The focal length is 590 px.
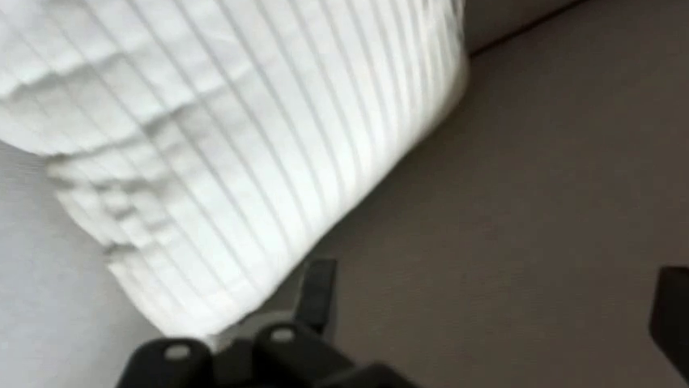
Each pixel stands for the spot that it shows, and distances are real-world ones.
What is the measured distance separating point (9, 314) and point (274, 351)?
1.192 ft

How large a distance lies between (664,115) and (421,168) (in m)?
0.148

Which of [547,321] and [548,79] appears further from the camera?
[548,79]

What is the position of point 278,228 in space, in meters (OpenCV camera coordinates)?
(-0.034, 0.018, 0.309)

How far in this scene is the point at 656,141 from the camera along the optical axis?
33.8cm

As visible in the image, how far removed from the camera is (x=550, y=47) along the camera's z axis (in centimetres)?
40.6

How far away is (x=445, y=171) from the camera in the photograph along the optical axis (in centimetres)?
38.0

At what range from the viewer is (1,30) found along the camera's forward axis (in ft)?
0.682

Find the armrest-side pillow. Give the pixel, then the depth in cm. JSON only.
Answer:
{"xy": [239, 114], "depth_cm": 26.2}

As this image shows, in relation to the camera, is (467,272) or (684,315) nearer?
(684,315)

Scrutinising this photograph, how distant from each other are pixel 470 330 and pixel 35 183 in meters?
0.260

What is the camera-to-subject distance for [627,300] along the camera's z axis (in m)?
0.295

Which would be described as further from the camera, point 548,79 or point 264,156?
point 548,79

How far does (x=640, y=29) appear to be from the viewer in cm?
39.0

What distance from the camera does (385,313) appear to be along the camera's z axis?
34.3 cm

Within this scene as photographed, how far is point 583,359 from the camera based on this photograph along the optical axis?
287mm

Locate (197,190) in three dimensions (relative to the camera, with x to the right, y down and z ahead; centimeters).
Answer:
(-6.5, -0.1, 27.0)

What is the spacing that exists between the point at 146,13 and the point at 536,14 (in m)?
0.291
